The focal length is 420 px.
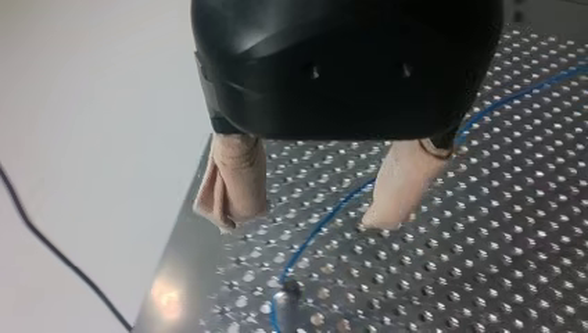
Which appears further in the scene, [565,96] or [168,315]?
[565,96]

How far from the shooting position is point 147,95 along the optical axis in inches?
16.60

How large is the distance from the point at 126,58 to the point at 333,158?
0.804 ft

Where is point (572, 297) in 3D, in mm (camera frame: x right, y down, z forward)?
(215, 93, 331)

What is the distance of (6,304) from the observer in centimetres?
32.0

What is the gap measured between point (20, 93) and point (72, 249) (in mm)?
185

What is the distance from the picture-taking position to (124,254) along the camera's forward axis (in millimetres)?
342

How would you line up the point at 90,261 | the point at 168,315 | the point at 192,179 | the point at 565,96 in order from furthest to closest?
the point at 565,96 > the point at 192,179 > the point at 90,261 > the point at 168,315

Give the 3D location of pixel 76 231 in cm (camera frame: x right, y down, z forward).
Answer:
(-18.3, 4.2, 34.9)

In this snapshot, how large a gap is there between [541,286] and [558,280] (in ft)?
0.051

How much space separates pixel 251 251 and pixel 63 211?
0.165 m

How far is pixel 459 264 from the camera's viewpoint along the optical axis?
34.1cm

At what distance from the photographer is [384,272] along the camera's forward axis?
33.6cm

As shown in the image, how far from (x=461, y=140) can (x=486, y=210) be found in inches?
2.83

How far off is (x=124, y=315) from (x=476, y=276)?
0.276 meters

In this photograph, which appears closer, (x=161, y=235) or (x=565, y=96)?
(x=161, y=235)

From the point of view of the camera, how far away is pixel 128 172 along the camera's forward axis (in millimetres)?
377

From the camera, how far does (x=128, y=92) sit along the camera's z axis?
0.422m

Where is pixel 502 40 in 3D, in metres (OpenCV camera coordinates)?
(0.223, -0.152, 0.463)

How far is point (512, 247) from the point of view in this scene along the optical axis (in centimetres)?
34.9

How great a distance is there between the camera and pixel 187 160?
38.4 centimetres

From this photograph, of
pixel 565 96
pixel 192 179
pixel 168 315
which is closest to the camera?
pixel 168 315

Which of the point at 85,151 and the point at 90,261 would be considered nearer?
the point at 90,261
